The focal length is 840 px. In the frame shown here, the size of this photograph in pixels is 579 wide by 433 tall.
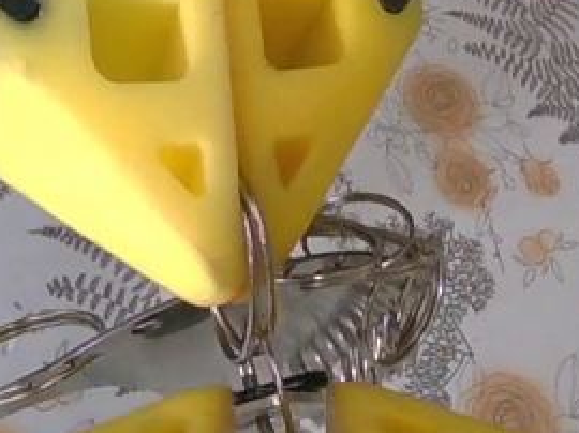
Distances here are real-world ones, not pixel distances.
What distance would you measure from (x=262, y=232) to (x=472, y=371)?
0.859ft

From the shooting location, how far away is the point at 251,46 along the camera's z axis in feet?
0.298

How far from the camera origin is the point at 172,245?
0.090 meters

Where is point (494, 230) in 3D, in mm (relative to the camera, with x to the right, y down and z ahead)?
(88, 5, 368)

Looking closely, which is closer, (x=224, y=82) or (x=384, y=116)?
(x=224, y=82)

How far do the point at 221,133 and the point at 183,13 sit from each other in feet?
0.045

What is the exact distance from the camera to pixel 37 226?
31.2 centimetres

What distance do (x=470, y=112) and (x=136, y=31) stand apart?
0.322m

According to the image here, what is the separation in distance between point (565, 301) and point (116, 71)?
0.999 ft

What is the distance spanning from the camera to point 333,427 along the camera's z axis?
8.7cm

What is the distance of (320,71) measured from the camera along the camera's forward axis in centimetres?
9.4

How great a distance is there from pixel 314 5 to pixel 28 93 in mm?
35

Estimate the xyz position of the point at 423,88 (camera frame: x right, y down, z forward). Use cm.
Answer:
(6.3, -6.0, 39.2)

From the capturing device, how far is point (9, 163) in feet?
0.322

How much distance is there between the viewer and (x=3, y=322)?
295 mm

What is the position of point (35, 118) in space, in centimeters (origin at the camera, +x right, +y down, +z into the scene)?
(-2.7, -1.0, 8.6)

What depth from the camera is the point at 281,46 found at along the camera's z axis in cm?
10.1

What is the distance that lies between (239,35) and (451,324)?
10.56 inches

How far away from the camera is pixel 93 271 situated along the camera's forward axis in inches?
12.23
